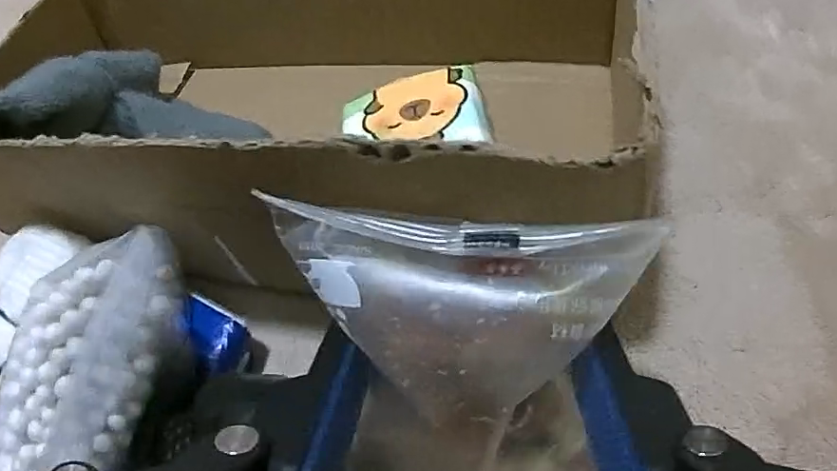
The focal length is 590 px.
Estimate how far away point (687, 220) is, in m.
0.17
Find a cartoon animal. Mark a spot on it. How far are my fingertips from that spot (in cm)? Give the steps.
Where the fingertips would meet: pixel (474, 338), depth ≈ 12.9 cm
Cartoon animal: pixel (411, 108), depth ≈ 17.6 cm
Ahead = object depth − fingertip depth = 17.6 − 12.9 = 4.7 cm
Right of the fingertips ≈ -1.9 cm
Down from the fingertips ≈ -5.7 cm
Straight-line distance = √(ahead² + right² + down²) = √(4.7² + (-1.9)² + (-5.7)²) = 7.6 cm
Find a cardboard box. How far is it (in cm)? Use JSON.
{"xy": [285, 18], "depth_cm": 23.4}
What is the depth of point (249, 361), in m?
0.16
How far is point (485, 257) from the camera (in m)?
0.10
